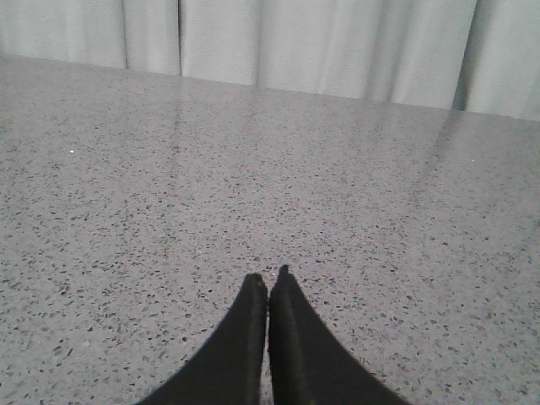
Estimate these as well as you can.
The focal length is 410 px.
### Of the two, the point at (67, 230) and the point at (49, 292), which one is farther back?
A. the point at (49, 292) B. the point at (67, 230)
B.

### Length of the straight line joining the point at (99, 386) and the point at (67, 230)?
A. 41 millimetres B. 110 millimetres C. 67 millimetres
B.

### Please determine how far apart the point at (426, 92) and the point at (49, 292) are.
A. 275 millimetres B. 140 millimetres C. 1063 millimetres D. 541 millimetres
D.

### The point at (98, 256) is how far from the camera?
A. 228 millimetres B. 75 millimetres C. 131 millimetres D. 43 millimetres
A.

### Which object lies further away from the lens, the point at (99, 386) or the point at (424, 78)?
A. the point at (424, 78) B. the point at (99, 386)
A.

